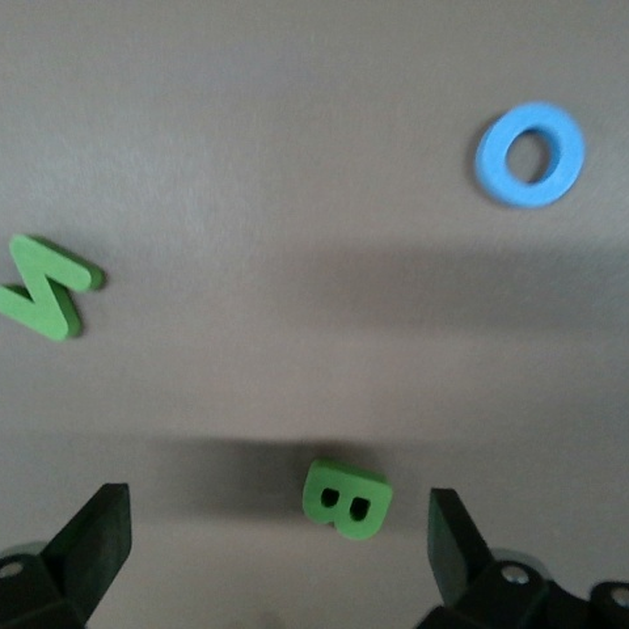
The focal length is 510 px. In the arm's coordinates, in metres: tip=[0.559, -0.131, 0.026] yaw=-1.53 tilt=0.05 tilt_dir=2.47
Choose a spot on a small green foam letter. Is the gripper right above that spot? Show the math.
Small green foam letter: at (41, 304)
Going straight down, the gripper lands at: (287, 473)
Error right in the image ≈ -0.085 m
Error up in the image ≈ 0.067 m
Image right, in the arm's axes = (cos(yaw), sin(yaw)) = (cos(-1.53), sin(-1.53)) = (0.041, -0.999)
Image up, in the arm's axes = (-sin(yaw), cos(yaw)) = (0.999, 0.041)
Move = error right · image right + error up · image up = -0.085 · (0.041, -0.999) + 0.067 · (0.999, 0.041) = (0.063, 0.088) m
New position = tip + move = (0.559, -0.131) + (0.063, 0.088) = (0.622, -0.043) m
Length of the move = √(0.063² + 0.088²) = 0.108 m
Lined up (within 0.02 m)? 0.108 ≥ 0.02, so no
